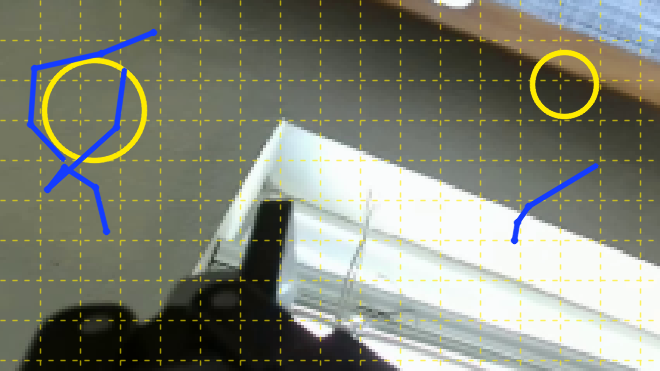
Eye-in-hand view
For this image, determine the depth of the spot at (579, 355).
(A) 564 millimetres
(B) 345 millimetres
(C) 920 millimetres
A
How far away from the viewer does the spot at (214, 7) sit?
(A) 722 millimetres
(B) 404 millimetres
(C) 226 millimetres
A
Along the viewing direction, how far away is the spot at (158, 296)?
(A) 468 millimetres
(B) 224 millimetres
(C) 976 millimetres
A
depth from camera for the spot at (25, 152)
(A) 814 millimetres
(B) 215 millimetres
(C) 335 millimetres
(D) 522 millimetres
D
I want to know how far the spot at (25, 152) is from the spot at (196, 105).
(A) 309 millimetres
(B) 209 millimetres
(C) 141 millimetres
C
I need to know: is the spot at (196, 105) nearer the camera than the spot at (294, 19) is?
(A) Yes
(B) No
A
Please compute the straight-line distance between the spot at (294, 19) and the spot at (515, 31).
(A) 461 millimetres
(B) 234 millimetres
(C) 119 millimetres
B
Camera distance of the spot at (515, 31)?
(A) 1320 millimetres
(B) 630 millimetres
B
